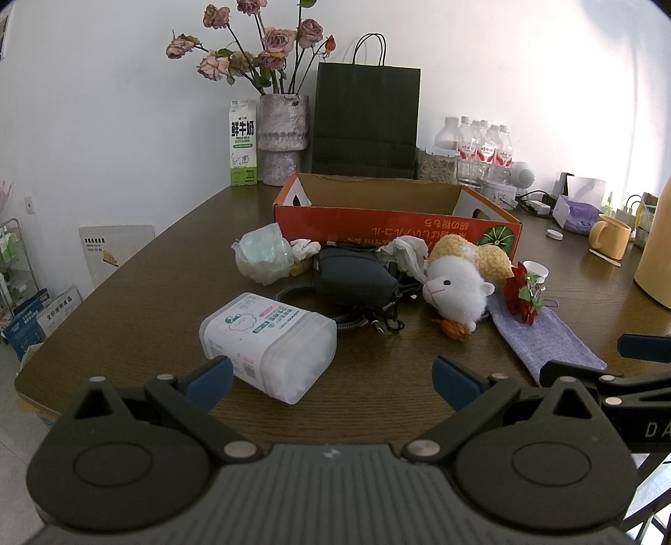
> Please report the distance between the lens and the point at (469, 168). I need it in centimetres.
73.0 cm
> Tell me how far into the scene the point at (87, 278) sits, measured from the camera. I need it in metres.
1.089 m
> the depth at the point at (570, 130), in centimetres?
70.8 cm
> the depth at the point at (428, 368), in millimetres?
237 mm
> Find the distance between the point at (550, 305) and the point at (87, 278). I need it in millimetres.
1576 mm
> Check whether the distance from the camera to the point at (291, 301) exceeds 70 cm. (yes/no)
No
